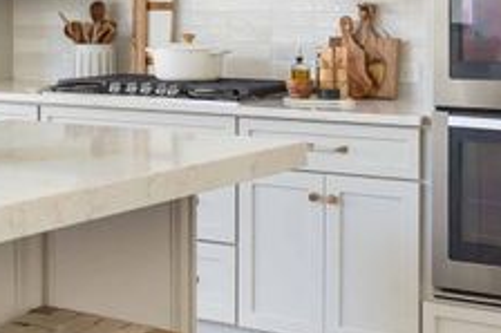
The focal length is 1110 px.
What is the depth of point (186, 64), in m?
4.188
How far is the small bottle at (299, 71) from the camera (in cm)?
391.2
